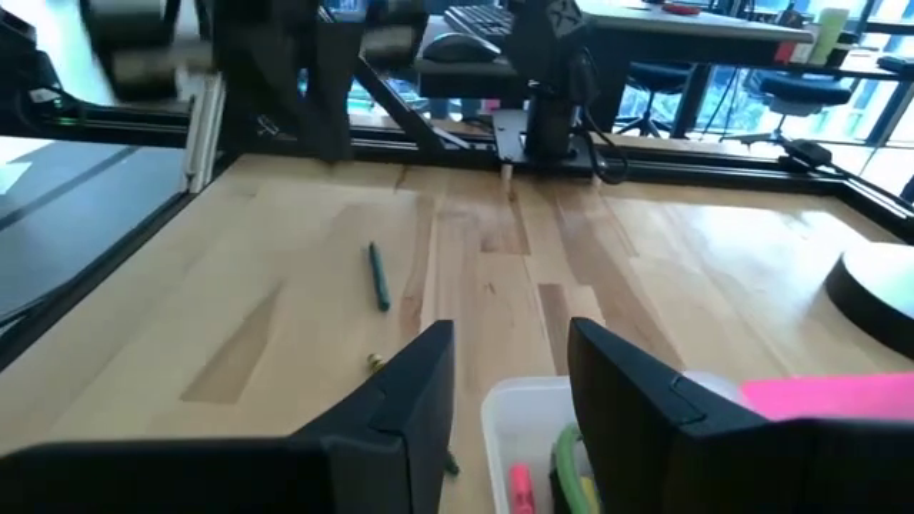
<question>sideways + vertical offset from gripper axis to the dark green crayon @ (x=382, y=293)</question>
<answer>left by 7.1 cm; down by 8.5 cm</answer>
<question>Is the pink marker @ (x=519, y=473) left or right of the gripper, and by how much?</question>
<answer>right by 1.4 cm</answer>
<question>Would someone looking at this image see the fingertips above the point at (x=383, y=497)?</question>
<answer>yes</answer>
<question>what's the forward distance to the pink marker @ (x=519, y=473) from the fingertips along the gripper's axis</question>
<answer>7.2 cm</answer>
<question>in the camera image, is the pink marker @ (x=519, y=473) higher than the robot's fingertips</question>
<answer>no</answer>
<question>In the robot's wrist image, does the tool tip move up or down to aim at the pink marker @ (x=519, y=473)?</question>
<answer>down</answer>
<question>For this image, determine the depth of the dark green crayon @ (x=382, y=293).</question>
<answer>33.2 cm</answer>
